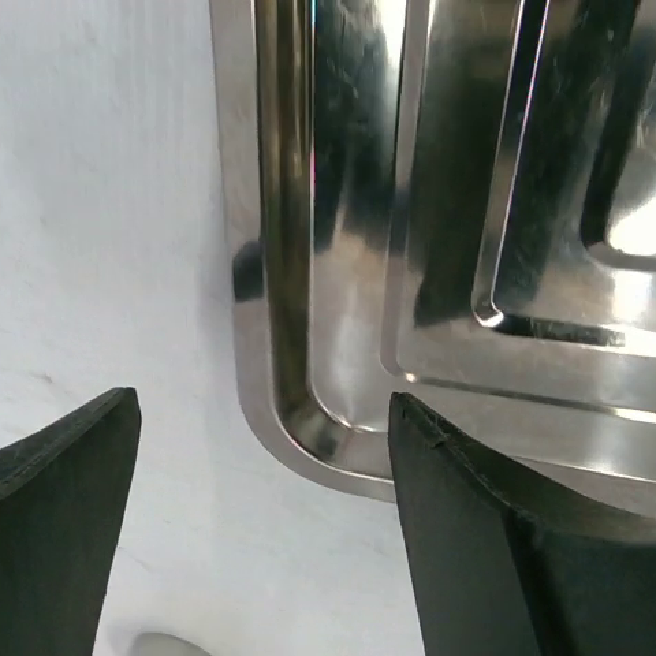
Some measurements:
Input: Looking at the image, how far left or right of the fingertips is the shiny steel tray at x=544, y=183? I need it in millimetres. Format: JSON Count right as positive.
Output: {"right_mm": 65}
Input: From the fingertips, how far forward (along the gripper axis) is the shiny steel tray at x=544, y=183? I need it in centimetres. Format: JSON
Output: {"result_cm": 3.2}
